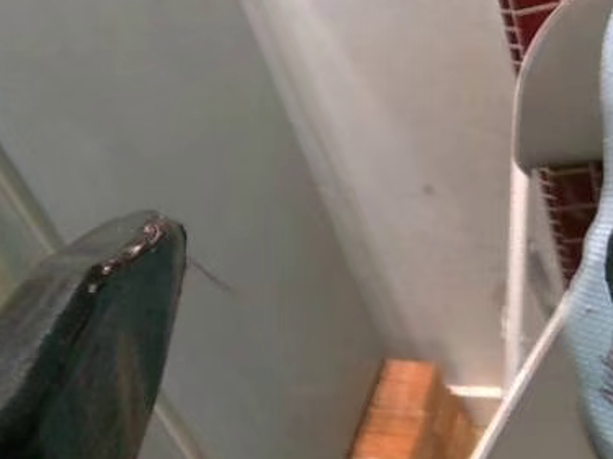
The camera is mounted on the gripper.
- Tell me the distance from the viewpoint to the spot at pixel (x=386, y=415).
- Looks like 0.969 meters.
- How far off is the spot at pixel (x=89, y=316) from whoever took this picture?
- 0.070 meters from the camera.
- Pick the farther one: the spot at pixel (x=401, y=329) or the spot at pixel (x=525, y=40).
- It's the spot at pixel (x=401, y=329).
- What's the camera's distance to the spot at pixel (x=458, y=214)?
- Estimated at 0.879 meters.
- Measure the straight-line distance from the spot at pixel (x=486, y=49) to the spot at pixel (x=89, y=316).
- That's roughly 0.741 meters.
